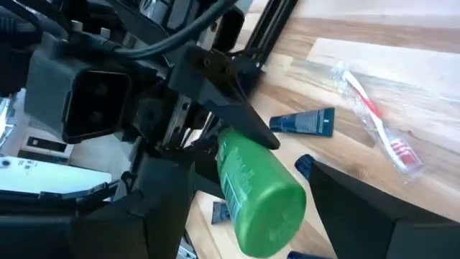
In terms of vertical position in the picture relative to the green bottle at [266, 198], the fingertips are further up.
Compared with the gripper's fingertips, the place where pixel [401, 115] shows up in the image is higher.
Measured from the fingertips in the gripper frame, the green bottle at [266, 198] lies 0.4 centimetres right, 0.2 centimetres down and 1.8 centimetres back.
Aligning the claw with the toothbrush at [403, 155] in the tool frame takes 18.7 centimetres right and 6.4 centimetres down.
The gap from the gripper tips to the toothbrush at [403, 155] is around 24.3 centimetres.
